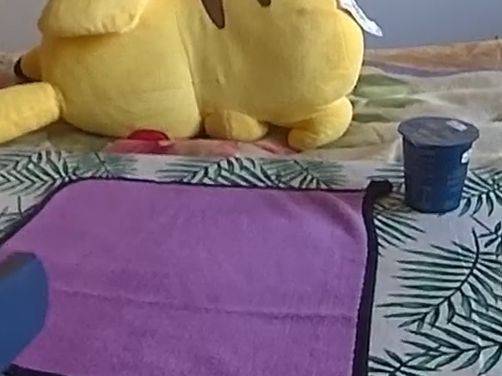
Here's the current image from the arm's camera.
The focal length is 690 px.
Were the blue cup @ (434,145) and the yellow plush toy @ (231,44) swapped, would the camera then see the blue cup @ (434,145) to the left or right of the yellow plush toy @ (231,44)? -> left
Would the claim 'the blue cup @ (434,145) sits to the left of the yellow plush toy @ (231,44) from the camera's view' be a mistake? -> yes
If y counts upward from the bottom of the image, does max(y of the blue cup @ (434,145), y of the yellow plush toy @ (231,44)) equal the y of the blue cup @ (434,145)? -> no
